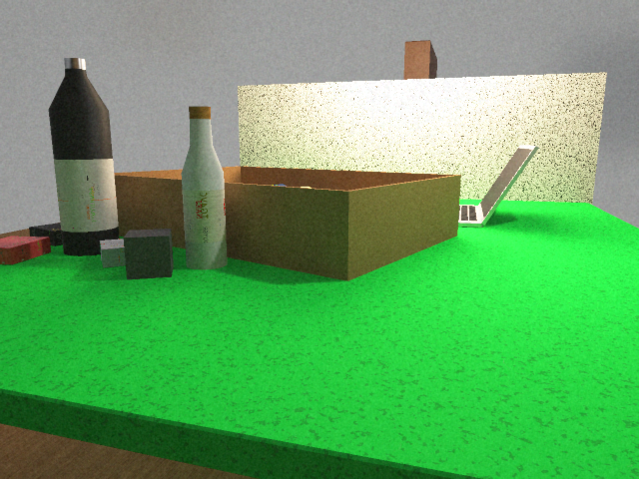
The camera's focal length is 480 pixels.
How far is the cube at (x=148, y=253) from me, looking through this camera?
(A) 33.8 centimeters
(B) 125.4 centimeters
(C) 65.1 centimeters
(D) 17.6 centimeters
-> C
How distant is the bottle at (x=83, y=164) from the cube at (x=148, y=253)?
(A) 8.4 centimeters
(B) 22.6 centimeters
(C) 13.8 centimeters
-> B
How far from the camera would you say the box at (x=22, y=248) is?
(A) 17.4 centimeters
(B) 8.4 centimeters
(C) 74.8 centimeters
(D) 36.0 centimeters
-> C
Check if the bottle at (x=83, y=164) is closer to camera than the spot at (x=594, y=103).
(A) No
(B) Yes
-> B
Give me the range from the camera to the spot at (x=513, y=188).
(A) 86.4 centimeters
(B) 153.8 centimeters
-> B
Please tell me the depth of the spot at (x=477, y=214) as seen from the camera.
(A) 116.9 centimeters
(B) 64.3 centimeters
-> A
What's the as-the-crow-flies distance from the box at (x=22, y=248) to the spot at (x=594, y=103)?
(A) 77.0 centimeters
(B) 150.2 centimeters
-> B
